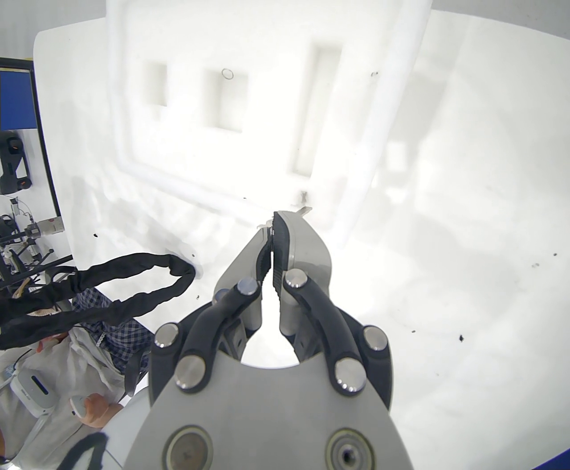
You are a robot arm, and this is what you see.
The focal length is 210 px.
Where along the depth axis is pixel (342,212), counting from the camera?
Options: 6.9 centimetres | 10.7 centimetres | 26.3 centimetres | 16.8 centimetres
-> 16.8 centimetres
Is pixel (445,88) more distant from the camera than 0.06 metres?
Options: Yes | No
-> Yes
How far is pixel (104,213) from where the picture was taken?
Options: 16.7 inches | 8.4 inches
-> 16.7 inches
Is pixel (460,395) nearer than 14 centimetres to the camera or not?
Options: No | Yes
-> No
